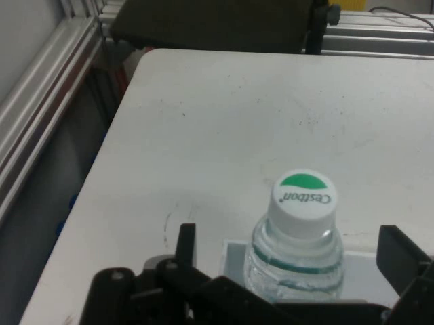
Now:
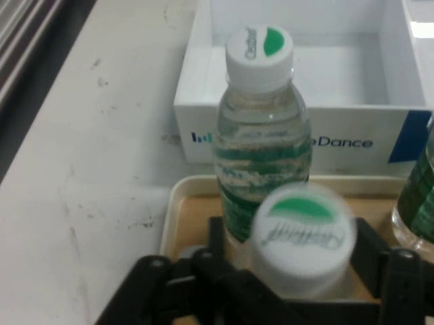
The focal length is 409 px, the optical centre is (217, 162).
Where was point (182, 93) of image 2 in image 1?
out of view
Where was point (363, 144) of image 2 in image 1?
out of view
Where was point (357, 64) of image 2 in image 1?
out of view
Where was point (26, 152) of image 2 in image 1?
out of view
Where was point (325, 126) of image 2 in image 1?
out of view
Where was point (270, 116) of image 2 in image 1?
out of view
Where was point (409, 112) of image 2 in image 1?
out of view
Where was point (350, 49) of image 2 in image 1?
out of view
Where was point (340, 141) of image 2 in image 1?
out of view
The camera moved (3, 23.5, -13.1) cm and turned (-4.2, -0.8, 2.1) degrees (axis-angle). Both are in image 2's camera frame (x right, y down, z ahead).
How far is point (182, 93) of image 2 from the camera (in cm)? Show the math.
Match in image 1: out of view, so can't triangulate
Estimated depth ≈ 33.8 cm
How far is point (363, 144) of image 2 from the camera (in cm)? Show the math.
Match in image 1: out of view, so can't triangulate
Estimated depth ≈ 33.7 cm
